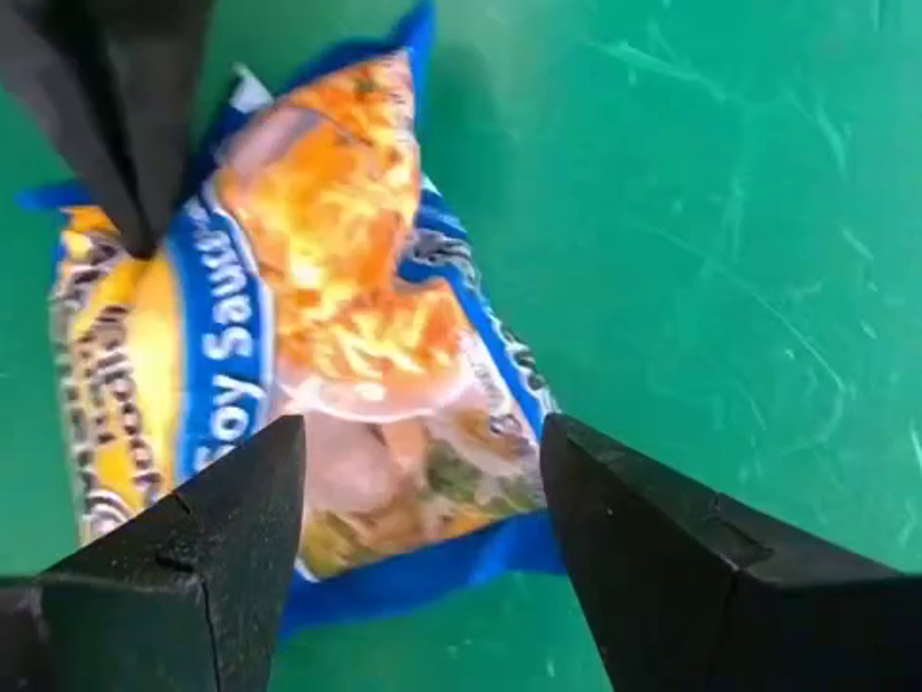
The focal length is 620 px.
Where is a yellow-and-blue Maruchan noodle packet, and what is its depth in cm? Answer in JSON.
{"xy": [302, 308], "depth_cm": 13.3}
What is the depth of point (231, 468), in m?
0.083
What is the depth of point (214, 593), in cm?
6.1
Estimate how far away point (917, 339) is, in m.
0.153
